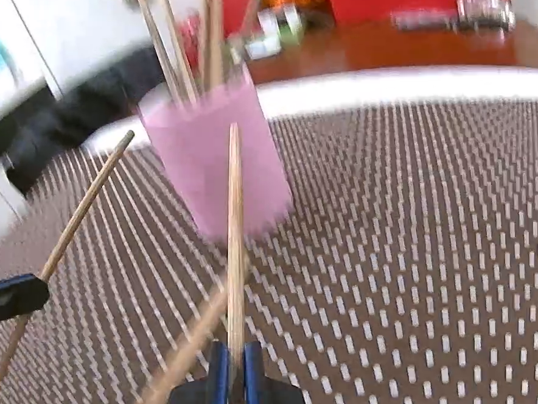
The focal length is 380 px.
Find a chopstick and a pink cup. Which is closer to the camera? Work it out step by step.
Chopstick: at (235, 192), depth ≈ 16.7 cm
Pink cup: at (188, 135), depth ≈ 22.5 cm
Compare the depths: 16.7 < 22.5
Closer to the camera: chopstick
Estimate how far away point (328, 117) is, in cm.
37.0
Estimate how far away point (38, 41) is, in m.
1.11
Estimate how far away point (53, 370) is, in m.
0.25
